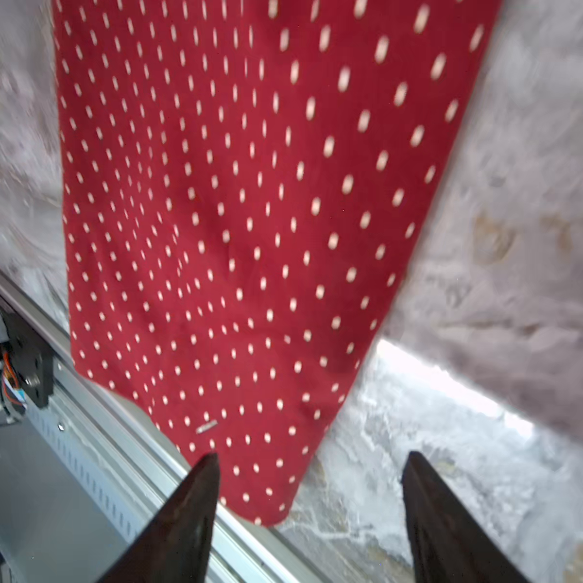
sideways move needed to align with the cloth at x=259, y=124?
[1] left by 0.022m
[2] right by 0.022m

[1]

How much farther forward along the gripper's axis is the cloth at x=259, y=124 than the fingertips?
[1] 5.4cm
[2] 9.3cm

[2]

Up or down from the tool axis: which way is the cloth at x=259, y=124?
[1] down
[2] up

[2]

